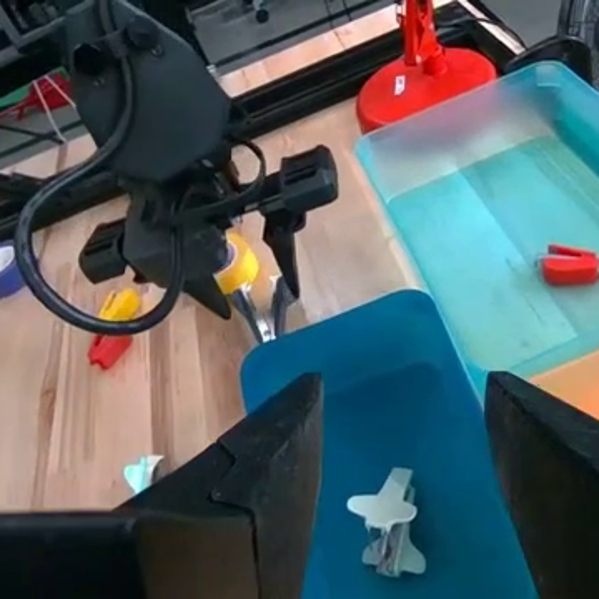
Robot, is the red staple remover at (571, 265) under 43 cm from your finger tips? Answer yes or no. Yes
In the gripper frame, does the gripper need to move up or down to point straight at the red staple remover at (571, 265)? Down
